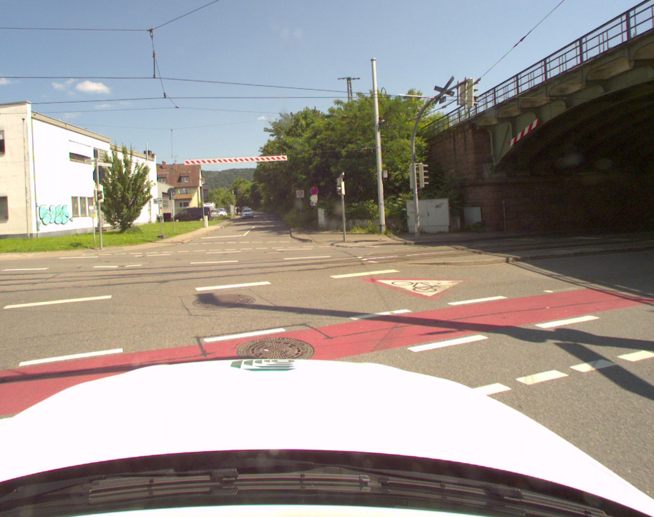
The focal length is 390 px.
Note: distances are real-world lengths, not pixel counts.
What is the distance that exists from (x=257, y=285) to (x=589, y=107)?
654 inches

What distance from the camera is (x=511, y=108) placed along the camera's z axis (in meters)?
18.8

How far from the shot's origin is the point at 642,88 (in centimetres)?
1507

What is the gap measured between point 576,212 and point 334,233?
1281 centimetres

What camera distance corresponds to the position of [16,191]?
71.2ft

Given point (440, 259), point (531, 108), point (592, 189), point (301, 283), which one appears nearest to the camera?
point (301, 283)

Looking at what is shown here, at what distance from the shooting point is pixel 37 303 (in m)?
6.31

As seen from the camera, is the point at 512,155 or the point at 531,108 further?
the point at 512,155

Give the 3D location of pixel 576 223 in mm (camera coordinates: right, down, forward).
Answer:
(12924, -2022, 23588)

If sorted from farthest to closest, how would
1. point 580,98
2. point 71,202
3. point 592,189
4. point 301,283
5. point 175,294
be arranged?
1. point 71,202
2. point 592,189
3. point 580,98
4. point 301,283
5. point 175,294

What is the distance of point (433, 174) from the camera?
25.5m

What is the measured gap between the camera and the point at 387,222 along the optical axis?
23304mm

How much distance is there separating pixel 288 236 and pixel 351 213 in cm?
420

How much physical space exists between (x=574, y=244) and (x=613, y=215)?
1384cm

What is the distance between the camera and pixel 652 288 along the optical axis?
807cm

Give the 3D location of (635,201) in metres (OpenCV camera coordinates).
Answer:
(16.85, -3.36, 25.32)

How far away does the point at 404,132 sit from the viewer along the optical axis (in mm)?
24246

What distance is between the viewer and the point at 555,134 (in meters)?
19.4

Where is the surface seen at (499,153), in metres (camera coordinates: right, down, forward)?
(8.43, -5.29, 21.13)

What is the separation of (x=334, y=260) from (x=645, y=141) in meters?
20.3

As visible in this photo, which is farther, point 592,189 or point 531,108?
point 592,189

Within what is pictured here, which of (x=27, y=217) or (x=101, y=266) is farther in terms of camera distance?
(x=27, y=217)

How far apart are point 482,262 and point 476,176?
1289cm
